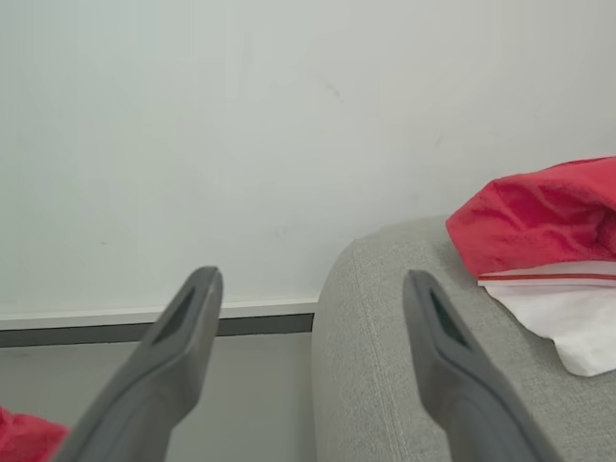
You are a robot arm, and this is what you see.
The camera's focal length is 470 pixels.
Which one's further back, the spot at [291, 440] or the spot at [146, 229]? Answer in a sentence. The spot at [146, 229] is the farther one.
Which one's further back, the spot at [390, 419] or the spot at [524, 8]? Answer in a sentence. The spot at [524, 8] is the farther one.
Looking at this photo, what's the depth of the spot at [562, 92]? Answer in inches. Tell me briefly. Roughly 25.7in from the viewpoint.
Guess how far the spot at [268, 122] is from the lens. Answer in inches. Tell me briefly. 26.1in or so.
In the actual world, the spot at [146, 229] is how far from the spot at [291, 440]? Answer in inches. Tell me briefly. Just about 15.4in.
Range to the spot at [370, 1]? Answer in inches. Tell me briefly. About 23.5in.
